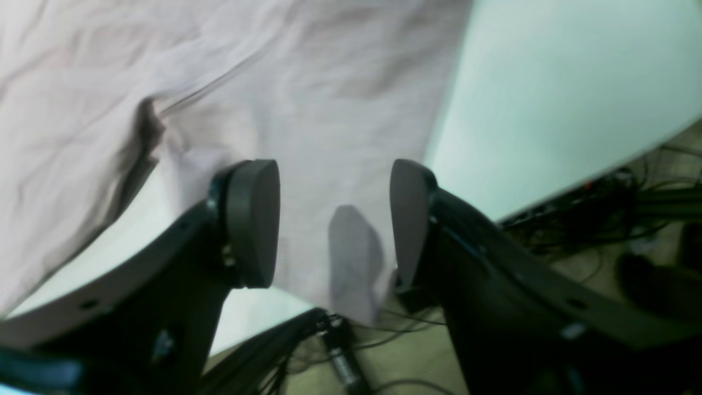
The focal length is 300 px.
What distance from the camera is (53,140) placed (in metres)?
0.272

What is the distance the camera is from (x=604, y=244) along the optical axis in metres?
0.760

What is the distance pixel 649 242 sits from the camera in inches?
28.99

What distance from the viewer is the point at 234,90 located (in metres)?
0.247

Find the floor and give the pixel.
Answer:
[582, 267]

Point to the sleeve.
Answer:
[307, 110]
